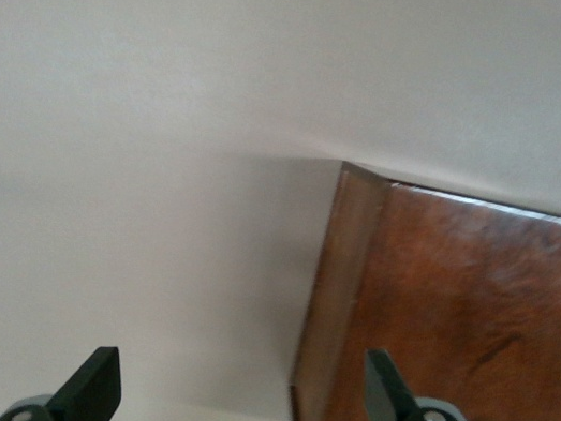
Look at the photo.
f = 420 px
Does point (12, 120) fall at a range of less than 130 centimetres from the camera? Reply YES or NO. YES.
Does point (264, 95) fall at a range of less than 41 centimetres from the camera? Reply YES or NO. NO.
Does point (543, 231) fall at a range of less than 20 centimetres from the camera? Reply YES or NO. NO.
Does point (519, 409) fall at a range of less than 98 centimetres from the camera? Reply YES or NO. YES.
Does point (417, 88) fall at a range of less than 130 centimetres from the camera? Reply YES or NO. YES.
Does point (68, 295) fall at a range of less than 100 centimetres from the camera? Reply YES or NO. YES.
Give me the depth of point (268, 237). 58.4 centimetres.
